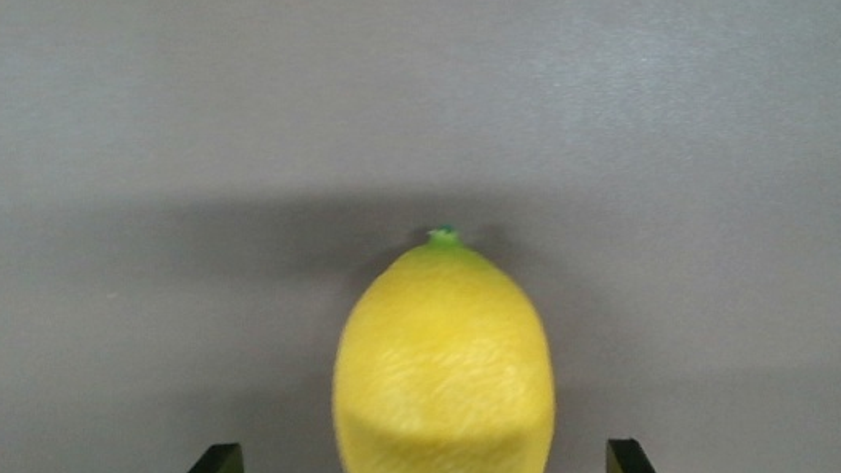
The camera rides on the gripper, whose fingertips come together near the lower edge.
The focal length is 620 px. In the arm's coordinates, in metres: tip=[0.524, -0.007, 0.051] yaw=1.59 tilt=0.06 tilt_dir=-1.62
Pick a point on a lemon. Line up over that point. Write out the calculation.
Lemon: pixel (445, 392)
Going straight down, the gripper lands at: (427, 451)
Gap right in the picture ~ 0.005 m
Gap up in the picture ~ 0.017 m
Picture right, in the arm's axes = (cos(yaw), sin(yaw)) = (cos(1.59), sin(1.59)) = (-0.019, 1.000)
Picture up, in the arm's axes = (-sin(yaw), cos(yaw)) = (-1.000, -0.019)
Move = gap right * picture right + gap up * picture up = 0.005 * (-0.019, 1.000) + 0.017 * (-1.000, -0.019) = (-0.017, 0.005) m
New position = tip + move = (0.524, -0.007) + (-0.017, 0.005) = (0.507, -0.002) m
Length of the move = sqrt((-0.017)**2 + 0.005**2) = 0.018 m
Lined up before the move (within 0.02 m)? 0.018 < 0.02, so yes
